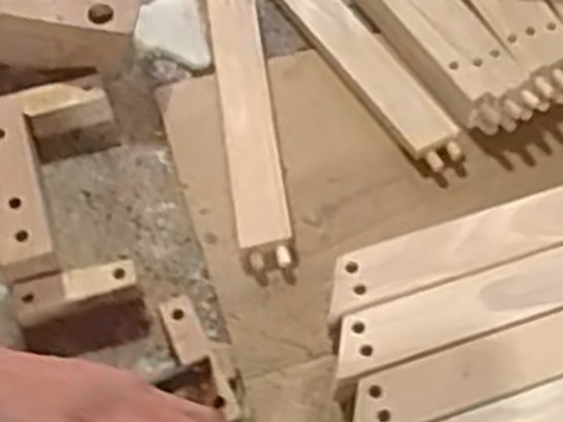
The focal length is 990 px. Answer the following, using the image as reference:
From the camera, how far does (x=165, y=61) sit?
88.3 cm

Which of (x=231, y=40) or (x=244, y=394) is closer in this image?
(x=244, y=394)

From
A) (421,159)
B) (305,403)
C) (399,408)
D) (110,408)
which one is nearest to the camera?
(110,408)

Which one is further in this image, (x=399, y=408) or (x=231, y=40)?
(x=231, y=40)

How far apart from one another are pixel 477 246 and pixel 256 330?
18.8cm

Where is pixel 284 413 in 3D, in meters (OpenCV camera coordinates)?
(0.003, 0.154, 0.757)

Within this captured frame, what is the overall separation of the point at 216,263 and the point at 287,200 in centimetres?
7.9

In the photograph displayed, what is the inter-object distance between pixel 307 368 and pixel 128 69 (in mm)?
312

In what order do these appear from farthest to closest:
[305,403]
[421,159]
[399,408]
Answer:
[421,159] > [305,403] > [399,408]

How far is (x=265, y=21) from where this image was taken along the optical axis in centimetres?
91.4

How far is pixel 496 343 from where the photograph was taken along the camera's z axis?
684mm

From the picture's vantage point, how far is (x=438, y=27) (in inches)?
34.15

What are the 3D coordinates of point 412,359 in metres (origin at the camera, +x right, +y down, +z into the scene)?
(0.090, 0.102, 0.674)

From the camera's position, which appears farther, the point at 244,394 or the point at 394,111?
the point at 394,111

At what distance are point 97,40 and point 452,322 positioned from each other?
37.2 cm

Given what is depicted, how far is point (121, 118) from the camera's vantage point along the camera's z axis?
868 millimetres

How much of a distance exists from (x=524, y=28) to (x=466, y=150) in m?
0.12

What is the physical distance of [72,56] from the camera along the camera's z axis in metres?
0.84

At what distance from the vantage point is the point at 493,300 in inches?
27.48

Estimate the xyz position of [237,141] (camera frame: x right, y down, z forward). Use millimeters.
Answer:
(-37, -58, 836)

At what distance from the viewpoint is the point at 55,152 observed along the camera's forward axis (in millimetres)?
860

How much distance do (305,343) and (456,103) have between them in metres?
0.25

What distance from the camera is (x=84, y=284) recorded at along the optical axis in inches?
30.30
